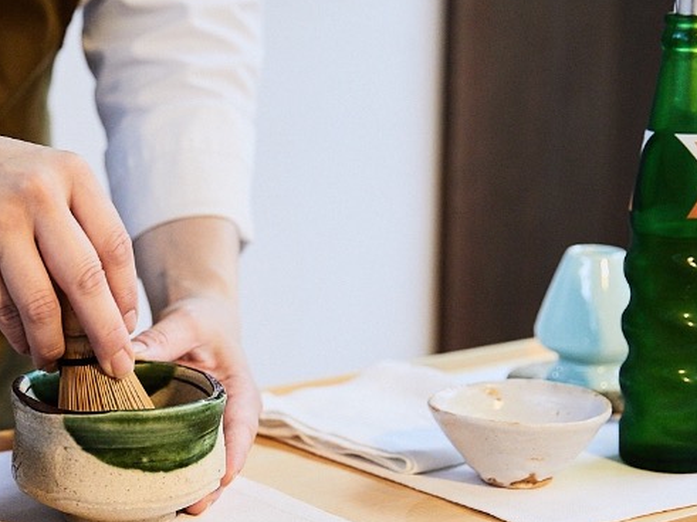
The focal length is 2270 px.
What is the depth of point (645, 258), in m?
1.358
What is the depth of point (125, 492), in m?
1.209
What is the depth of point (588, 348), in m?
1.520
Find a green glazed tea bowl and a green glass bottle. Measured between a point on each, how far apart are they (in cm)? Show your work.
Green glazed tea bowl: at (121, 450), depth ≈ 120.5 cm
Green glass bottle: at (680, 250), depth ≈ 134.4 cm
Gap in the image plane ≈ 35.0 cm
Depth gap = 134.4 − 120.5 = 13.9 cm
Straight-line distance = √(gap in the image plane² + depth gap²) = √(35.0² + 13.9²) = 37.7 cm
